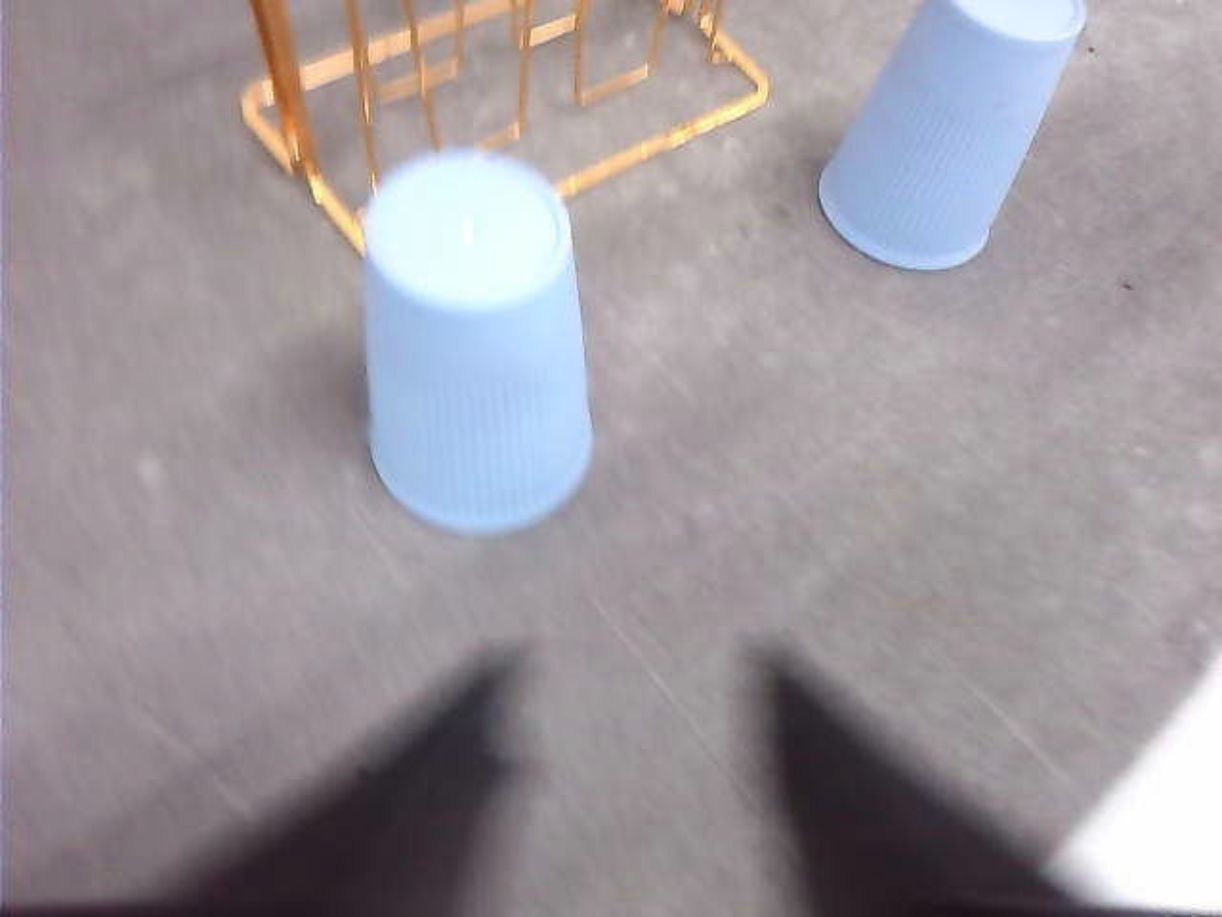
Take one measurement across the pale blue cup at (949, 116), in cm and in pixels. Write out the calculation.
Real size ≈ 6.9 cm
Edges: (876, 83), (1026, 151)
Size in the image = √((1026 - 876)² + (151 - 83)²) = 165 px
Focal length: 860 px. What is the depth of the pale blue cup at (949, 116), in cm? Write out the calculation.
Distance = focal length × real size / size in the image = 860 × 6.9 / 165 = 36.0 cm
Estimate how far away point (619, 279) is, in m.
0.39
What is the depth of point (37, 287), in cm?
35.0
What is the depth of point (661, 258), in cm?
39.4
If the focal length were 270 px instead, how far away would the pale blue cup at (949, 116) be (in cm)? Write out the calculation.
Distance = focal length × real size / size in the image = 270 × 6.9 / 165 = 11.3 cm
